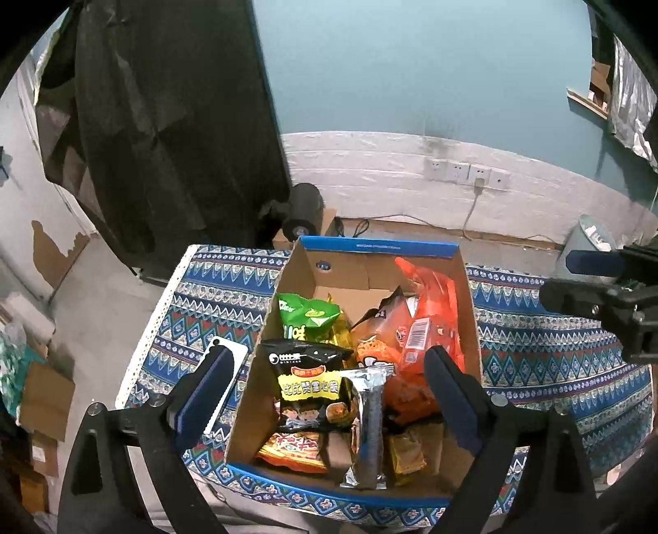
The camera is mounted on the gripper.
Point to the silver packet.
=> x=369, y=422
Point to a black-and-yellow noodle bag.
=> x=309, y=381
So how far away from us is the surface at x=509, y=279 in this picture? Give it in metres. Tell me briefly.
=> 0.368 m or so.
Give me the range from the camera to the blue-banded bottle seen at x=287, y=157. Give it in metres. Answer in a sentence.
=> No blue-banded bottle in view, so I can't say.
Give the pixel coordinates of a dark hanging cloth.
=> x=165, y=123
Measure the straight-line distance from the surface at x=188, y=102 to the surface at x=135, y=377. Give it in metres. Answer in a sentence.
=> It's about 0.557 m.
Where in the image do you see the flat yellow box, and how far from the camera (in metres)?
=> This photo doesn't show any flat yellow box.
